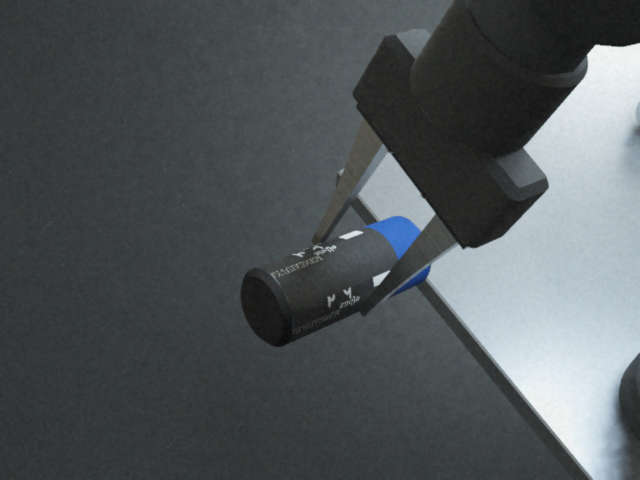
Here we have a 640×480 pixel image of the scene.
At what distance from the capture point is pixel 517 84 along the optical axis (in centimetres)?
37.7

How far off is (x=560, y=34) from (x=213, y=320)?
1.239m

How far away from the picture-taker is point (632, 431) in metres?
0.681

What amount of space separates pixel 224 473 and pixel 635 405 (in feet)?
2.855

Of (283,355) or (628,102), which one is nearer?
(628,102)

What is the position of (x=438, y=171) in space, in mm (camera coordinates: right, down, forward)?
(63, -37, 443)

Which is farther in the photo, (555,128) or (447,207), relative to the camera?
(555,128)

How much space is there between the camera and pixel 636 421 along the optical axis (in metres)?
0.670

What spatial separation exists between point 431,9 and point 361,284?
1582 millimetres

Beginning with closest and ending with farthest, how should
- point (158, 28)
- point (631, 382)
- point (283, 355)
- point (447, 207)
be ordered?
point (447, 207), point (631, 382), point (283, 355), point (158, 28)

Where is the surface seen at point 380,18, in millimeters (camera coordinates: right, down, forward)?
(144, -527, 1972)

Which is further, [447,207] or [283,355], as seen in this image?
[283,355]

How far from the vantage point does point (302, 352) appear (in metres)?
1.507

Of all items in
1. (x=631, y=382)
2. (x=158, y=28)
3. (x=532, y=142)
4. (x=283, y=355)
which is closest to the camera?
(x=631, y=382)

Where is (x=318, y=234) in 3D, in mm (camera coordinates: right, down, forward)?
(-1, -4, 564)

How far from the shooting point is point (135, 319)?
1535mm

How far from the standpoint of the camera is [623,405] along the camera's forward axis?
68.7 centimetres

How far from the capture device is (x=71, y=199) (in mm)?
1675

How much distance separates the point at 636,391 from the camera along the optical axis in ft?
2.194

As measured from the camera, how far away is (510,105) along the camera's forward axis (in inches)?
15.20

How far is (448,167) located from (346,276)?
0.416ft

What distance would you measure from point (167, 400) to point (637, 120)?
3.079 feet

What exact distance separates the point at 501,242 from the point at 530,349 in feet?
0.364
